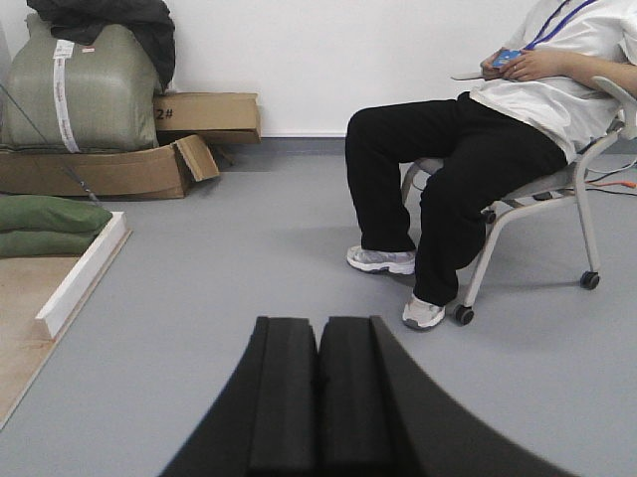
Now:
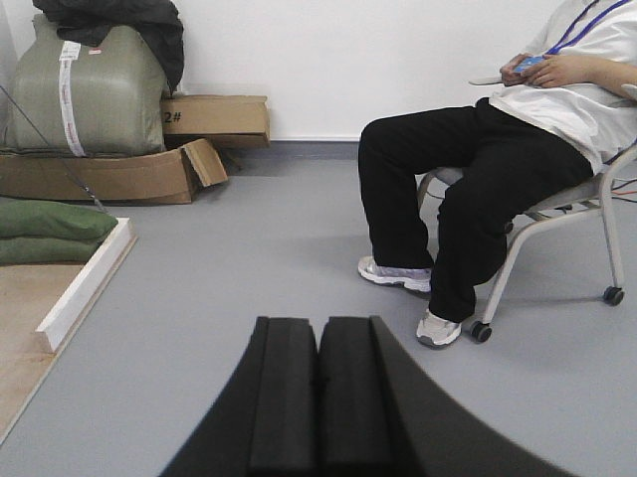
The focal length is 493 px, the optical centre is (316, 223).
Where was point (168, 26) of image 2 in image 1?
[160, 25]
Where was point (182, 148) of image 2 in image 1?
[174, 144]
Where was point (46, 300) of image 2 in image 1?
[44, 291]
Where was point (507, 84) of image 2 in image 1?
[486, 79]
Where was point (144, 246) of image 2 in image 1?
[139, 239]
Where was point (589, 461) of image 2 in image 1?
[564, 431]
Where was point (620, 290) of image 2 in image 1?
[596, 275]
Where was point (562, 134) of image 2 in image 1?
[537, 125]
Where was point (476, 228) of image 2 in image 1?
[456, 213]
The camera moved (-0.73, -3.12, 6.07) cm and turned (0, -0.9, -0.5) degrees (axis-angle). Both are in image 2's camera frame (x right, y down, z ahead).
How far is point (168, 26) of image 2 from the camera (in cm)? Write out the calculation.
Match in image 1: (160, 25)
Lens distortion: small
Corrected for the turn = (160, 25) rotated by (0, 0.9, 0.5) degrees = (170, 25)
Shift in x = 170 - 168 = 2 px, too small to triangulate
Depth by eye ≈ 217.4 cm
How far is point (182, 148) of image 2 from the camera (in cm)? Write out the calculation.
Match in image 1: (174, 144)
Lens distortion: small
Corrected for the turn = (174, 144) rotated by (0, 0.9, 0.5) degrees = (183, 143)
Shift in y = 143 - 148 = -5 px, too small to triangulate
Depth by eye ≈ 212.0 cm
